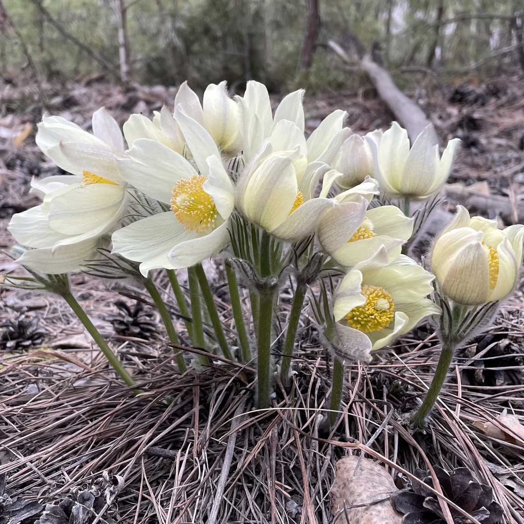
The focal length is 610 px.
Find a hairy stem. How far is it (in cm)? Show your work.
Position in the image: (292, 332)
Endpoints: (282, 384), (301, 282)
Size in pixels = √((301 - 282)² + (384 - 282)²) = 104 px
True size ≈ 4.7 cm
Distance = focal length × true size / size in pixels = 610 × 4.7 / 104 = 27.6 cm
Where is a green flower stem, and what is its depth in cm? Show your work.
Position in the image: (264, 348)
Endpoints: (263, 408), (264, 291)
Size in pixels = √((264 - 263)² + (408 - 291)²) = 117 px
True size ≈ 5.3 cm
Distance = focal length × true size / size in pixels = 610 × 5.3 / 117 = 27.6 cm
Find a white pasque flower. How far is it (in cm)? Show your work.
Position in the image: (183, 197)
Endpoints: (166, 268), (192, 118)
Size in pixels = √((192 - 166)² + (268 - 118)²) = 152 px
True size ≈ 6.0 cm
Distance = focal length × true size / size in pixels = 610 × 6.0 / 152 = 24.1 cm
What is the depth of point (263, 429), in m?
0.303
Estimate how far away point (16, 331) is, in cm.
44.5
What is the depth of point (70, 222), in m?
0.258
